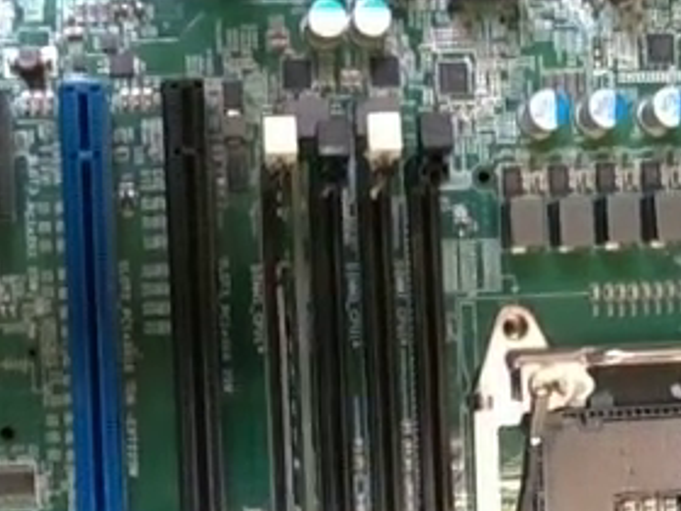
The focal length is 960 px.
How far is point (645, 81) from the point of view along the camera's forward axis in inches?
8.47

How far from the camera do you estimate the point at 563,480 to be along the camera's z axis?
0.671ft

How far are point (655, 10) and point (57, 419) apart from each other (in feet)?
0.509

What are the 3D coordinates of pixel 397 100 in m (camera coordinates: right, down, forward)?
(0.011, -0.032, 0.201)

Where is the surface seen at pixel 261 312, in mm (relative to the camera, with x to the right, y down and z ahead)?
(-17, 12, 199)

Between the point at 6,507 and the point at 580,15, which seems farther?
the point at 580,15

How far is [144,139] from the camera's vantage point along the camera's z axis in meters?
0.199

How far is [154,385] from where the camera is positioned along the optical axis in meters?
0.195

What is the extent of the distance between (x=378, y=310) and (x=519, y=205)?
36 mm

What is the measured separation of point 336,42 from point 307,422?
0.079 metres

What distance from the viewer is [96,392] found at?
187 mm

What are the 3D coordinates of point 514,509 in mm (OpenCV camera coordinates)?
(36, 54, 203)

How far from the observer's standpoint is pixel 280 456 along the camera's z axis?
19.7 centimetres

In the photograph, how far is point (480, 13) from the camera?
0.211 meters

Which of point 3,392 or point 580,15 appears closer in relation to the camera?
point 3,392

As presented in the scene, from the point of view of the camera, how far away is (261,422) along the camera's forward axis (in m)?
0.197

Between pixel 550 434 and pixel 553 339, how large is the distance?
2.0 centimetres

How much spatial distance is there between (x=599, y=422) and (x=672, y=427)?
0.053 ft

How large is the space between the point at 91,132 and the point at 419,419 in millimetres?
89

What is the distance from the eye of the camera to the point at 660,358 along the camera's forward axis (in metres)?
0.209
